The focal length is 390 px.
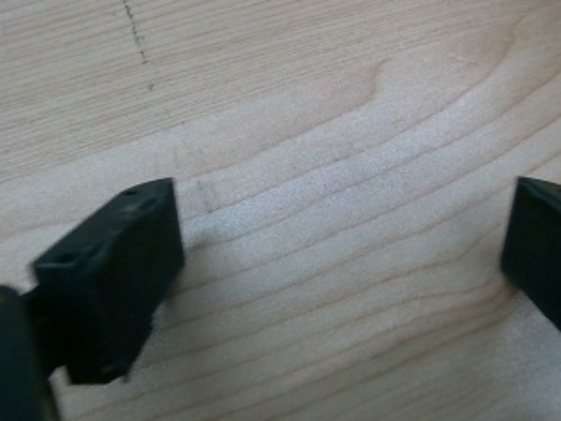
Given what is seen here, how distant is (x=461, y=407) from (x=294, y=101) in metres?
0.093

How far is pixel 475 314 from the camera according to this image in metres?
0.091

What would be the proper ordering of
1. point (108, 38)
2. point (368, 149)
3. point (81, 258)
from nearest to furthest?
point (81, 258), point (368, 149), point (108, 38)

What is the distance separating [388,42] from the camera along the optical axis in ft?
0.416

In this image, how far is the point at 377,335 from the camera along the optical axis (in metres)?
0.091

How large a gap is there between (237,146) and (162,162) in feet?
0.071

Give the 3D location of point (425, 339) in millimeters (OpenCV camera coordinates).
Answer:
(35, 31, 89)

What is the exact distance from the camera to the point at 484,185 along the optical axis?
0.341 feet

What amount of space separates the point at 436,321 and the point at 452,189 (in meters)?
0.037

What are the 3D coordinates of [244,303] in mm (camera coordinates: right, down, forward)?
(-8, 23, 96)

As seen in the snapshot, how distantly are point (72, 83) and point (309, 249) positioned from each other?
0.301 ft

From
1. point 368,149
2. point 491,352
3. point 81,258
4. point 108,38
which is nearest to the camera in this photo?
point 81,258

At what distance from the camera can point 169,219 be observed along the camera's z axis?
0.279ft

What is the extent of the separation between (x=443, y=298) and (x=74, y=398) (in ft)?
0.282

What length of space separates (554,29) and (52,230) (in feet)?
0.555

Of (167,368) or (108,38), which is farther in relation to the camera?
(108,38)

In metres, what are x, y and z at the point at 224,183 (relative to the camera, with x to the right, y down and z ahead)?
(-0.015, -0.007, 0.110)

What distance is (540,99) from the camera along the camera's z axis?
0.114m

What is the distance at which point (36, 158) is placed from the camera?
0.117 m

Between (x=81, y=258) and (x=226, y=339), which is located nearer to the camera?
(x=81, y=258)

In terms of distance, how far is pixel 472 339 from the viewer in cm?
8.8

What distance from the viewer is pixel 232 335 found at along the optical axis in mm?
94
